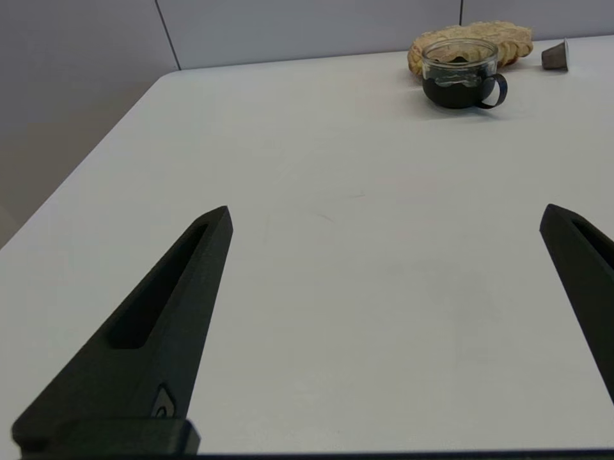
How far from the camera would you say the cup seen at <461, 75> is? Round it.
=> Roughly 40 centimetres.
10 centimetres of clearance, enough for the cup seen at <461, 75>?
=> yes
